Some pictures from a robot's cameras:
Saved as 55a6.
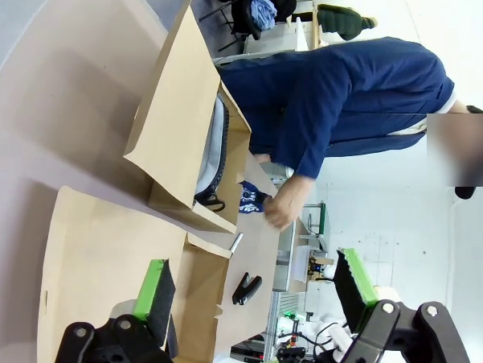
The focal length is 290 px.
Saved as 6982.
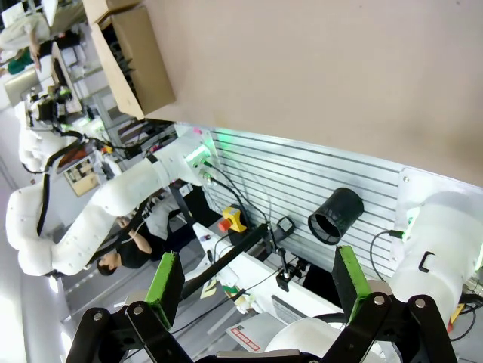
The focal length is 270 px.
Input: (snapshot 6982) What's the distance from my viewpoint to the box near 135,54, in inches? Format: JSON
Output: {"answer_in": 19.6}
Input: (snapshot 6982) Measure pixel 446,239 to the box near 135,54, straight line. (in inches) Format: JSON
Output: {"answer_in": 25.6}
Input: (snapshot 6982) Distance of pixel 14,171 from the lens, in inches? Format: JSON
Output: {"answer_in": 154.8}
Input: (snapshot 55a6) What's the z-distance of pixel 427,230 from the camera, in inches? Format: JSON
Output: {"answer_in": 110.2}
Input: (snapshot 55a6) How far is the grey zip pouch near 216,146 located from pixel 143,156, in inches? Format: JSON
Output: {"answer_in": 8.3}
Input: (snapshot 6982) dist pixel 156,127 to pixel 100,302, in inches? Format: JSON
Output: {"answer_in": 106.0}
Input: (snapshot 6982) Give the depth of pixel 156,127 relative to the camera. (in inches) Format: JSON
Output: {"answer_in": 98.8}
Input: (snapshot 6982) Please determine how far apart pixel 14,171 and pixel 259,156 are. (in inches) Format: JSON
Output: {"answer_in": 212.7}
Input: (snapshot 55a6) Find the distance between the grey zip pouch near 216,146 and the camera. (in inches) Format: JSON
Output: {"answer_in": 18.8}
